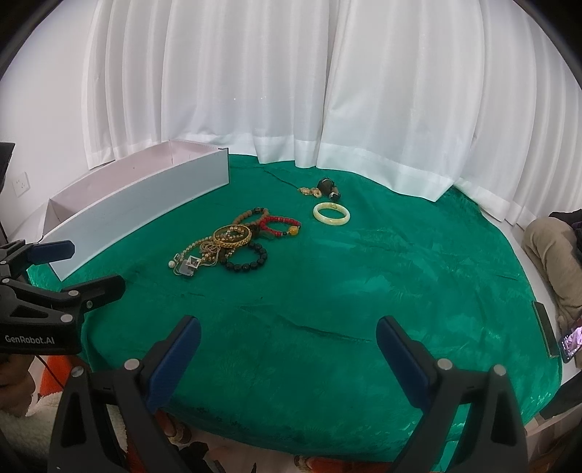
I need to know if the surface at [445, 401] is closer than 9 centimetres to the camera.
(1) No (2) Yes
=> 2
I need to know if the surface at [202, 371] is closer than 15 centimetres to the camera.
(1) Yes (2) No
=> 2
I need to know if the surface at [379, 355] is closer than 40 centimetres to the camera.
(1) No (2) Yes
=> 2
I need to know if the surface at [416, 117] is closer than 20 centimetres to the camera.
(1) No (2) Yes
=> 1
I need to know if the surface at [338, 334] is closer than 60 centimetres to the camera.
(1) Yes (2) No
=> 1
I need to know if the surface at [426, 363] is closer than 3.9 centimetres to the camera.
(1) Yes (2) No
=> 2
